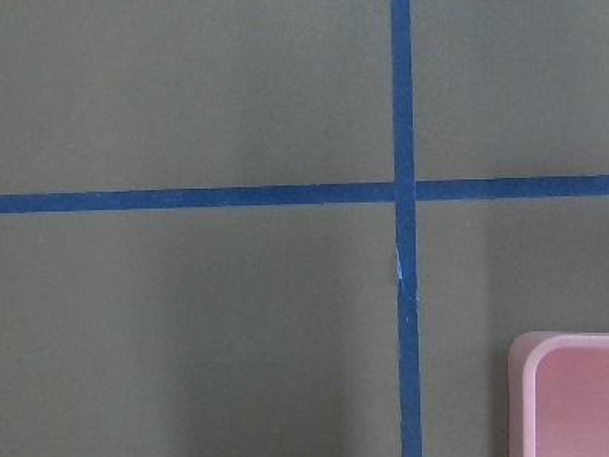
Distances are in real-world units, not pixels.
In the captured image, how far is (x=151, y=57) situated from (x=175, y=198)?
0.257 feet

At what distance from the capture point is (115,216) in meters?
0.38

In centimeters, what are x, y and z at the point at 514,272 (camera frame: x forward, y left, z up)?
(35.2, -10.5, -2.2)

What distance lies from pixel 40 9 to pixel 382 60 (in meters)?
0.19

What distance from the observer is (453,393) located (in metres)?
0.35

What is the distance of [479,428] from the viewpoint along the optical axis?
0.35m

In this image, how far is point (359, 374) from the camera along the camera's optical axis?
36.2 centimetres

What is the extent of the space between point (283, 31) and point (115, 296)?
0.17 m

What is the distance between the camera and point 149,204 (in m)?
0.38

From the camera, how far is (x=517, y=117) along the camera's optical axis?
355 millimetres

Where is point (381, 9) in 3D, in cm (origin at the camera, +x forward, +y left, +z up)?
(36.7, -4.0, 11.4)

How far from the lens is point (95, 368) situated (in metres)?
0.38

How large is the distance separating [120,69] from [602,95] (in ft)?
0.83

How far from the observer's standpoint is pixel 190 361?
374 millimetres

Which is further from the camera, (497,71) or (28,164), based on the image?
(28,164)

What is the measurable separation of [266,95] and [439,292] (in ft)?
0.45

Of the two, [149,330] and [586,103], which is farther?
[149,330]

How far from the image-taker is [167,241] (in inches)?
14.90

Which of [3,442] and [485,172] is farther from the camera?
[3,442]

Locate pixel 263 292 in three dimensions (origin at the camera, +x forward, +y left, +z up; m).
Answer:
(0.370, 0.021, -0.033)

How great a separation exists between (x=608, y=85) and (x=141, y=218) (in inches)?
9.83
